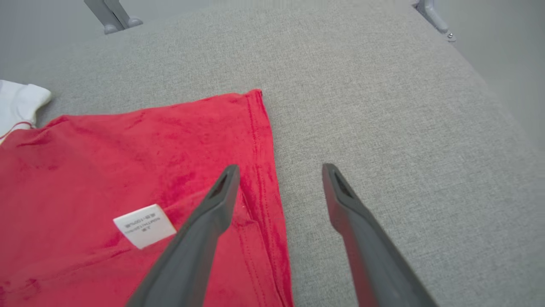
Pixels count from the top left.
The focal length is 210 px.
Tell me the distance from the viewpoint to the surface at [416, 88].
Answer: 0.213 meters
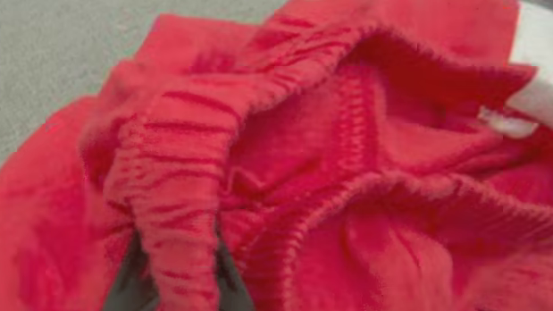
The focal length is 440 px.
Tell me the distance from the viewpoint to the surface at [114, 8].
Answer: 0.228 meters
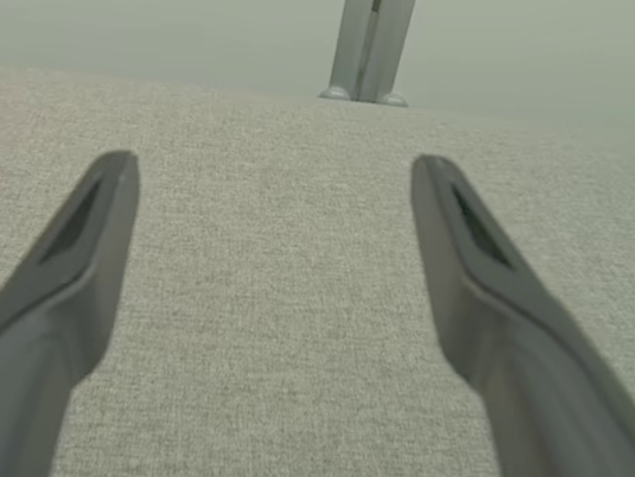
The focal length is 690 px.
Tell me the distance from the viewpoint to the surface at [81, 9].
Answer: 0.691 meters
